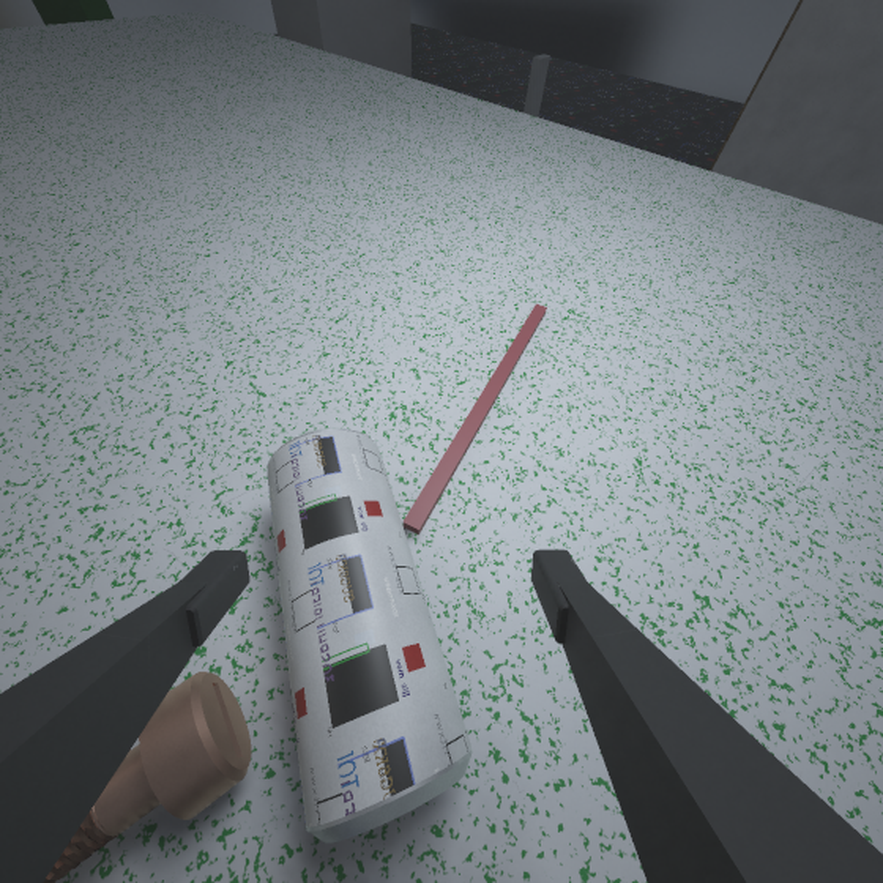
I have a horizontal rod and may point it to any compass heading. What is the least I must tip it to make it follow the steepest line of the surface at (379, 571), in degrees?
About 27 deg.

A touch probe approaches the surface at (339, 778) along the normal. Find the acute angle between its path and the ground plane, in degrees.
About 64 deg.

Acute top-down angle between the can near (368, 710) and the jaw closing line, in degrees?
About 71 deg.

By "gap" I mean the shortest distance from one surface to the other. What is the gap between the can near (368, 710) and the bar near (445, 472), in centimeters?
About 0.8cm.

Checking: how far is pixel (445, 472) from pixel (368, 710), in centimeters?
About 12.0cm.

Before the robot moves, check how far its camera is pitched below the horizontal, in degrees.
About 55 deg.

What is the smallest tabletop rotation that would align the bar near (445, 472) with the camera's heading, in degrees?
About 23 deg.

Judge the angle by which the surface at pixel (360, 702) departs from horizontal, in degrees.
About 5 deg.

